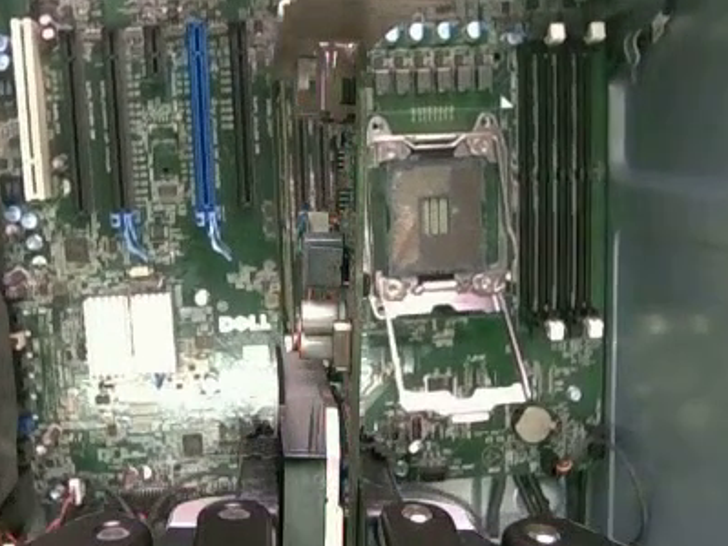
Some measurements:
Q: If you measured straight from the surface at (197, 347) to the green motherboard at (152, 393) with a ruler, what would you get? I need it in mm.
A: 34 mm
Q: Determine whether the green motherboard at (152, 393) is located at a distance greater than 540 mm from the camera.
A: No
Q: hey which is further back, the spot at (314, 481) or the surface at (644, 70)
A: The surface at (644, 70)
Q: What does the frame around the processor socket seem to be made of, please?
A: It seems to be made of silver-coloured metal.
Q: Tell me how far into the scene the white connector at (30, 108) sits, measured from the camera. I need it in mm.
A: 323 mm
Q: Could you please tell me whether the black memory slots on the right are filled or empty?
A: They look empty.
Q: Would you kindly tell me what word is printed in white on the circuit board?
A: DELL
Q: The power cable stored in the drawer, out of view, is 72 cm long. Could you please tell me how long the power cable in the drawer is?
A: The power cable in the drawer is 72 cm long.
